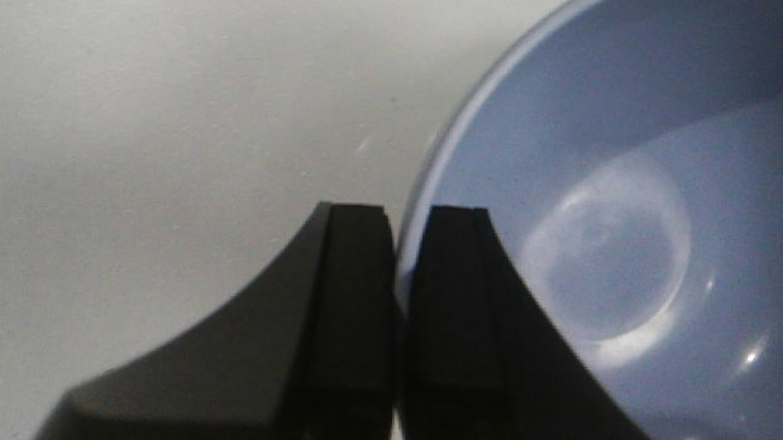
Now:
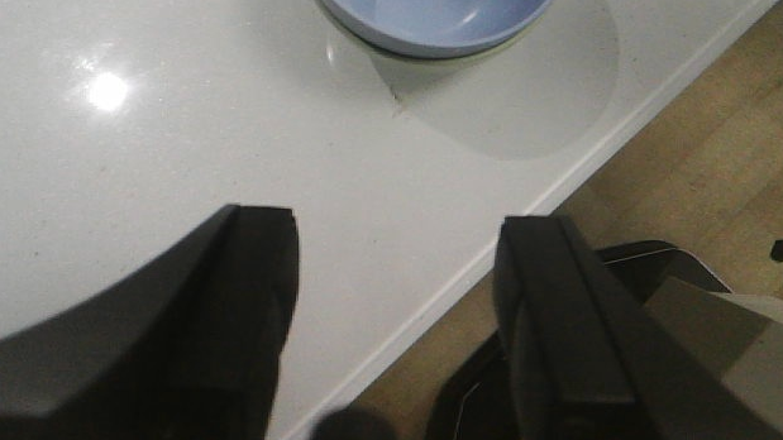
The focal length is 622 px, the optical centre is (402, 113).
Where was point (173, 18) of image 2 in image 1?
[230, 171]
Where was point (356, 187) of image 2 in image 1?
out of view
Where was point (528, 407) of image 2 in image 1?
on the gripper
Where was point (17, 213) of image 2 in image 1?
out of view
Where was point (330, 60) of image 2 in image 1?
hidden
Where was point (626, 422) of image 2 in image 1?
on the gripper
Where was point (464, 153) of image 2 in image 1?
out of view
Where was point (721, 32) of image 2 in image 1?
out of view
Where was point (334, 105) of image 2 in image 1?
hidden
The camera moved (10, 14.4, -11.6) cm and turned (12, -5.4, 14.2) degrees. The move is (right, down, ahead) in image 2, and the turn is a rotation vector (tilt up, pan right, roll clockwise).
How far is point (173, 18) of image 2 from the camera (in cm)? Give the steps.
Match in image 1: (230, 171)
Lens distortion: small
Without the rotation = (230, 171) rotated by (-12, 5.4, -14.2) degrees = (321, 338)
Disparity in y = 338 - 18 = 320 px
Pixels from centre = 338 - 113 = 225 px
Depth = (focal length * move down - pixels from centre * move ahead) / disparity = (622 * 14.4 - 225 * (-11.6)) / 320 = (8956.8 - (-2610)) / 320 = 11566.8 / 320 = 36.1 cm
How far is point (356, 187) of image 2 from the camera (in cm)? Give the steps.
Match in image 1: out of view, so can't triangulate
Depth: about 33.1 cm
